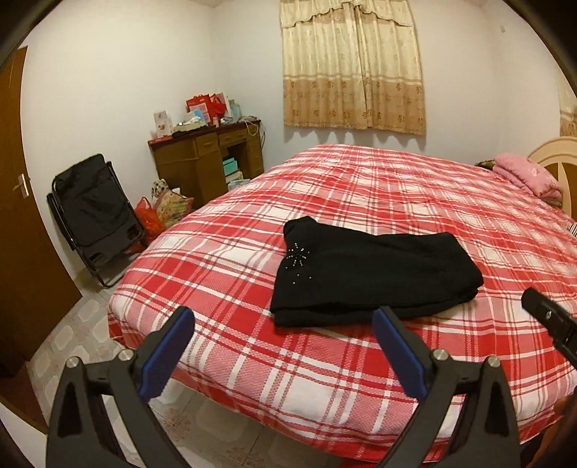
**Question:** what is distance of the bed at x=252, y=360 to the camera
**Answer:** around 0.20 meters

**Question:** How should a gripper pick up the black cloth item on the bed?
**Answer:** pinch a fabric edge and lift gently

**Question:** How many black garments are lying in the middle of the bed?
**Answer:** one

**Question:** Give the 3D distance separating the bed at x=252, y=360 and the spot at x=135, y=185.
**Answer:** around 1.81 meters

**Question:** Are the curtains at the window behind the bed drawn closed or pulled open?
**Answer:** drawn closed

